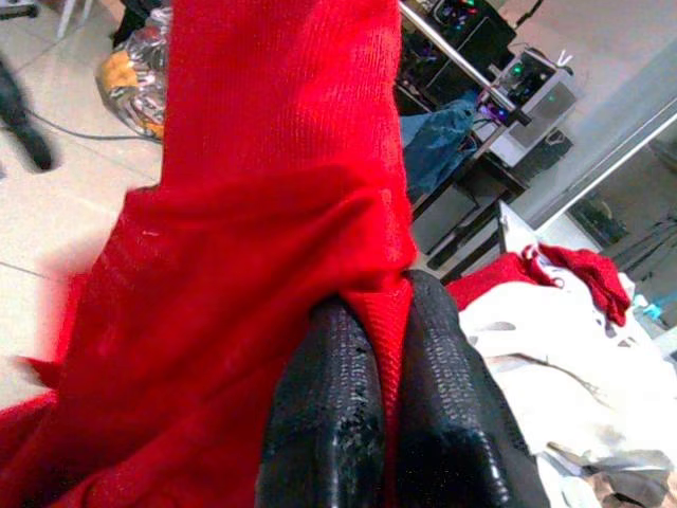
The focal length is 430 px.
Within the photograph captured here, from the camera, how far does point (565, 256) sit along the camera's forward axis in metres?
0.74

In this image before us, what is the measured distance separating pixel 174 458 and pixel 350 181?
0.09 metres

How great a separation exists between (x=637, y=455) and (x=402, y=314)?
0.42m

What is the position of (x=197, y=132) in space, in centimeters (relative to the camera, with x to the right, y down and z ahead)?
(-3.8, -3.2, 11.2)

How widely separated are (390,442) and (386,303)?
0.02 meters

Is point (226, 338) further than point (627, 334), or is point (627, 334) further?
point (627, 334)

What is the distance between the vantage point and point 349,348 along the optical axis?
0.06 meters

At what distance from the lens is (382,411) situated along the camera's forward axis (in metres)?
0.06

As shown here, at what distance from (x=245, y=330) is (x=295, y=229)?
28 mm

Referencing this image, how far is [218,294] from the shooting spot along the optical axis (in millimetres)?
105

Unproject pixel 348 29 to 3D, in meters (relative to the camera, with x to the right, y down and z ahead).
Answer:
(0.002, -0.051, 0.096)

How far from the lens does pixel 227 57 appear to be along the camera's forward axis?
10.6cm

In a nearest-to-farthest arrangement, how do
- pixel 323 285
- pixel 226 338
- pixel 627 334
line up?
pixel 323 285 < pixel 226 338 < pixel 627 334

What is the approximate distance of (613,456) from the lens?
373 millimetres

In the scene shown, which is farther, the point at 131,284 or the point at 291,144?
the point at 131,284

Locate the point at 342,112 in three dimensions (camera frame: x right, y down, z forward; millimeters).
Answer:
(1, -30, 92)

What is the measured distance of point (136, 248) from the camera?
119 millimetres

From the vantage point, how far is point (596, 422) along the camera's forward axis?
0.39 m

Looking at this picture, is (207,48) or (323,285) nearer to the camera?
(323,285)

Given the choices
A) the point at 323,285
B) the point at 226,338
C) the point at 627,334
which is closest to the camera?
the point at 323,285

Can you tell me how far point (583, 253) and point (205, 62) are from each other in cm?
78.8

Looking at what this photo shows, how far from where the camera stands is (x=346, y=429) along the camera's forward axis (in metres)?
0.06

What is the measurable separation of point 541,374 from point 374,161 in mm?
416
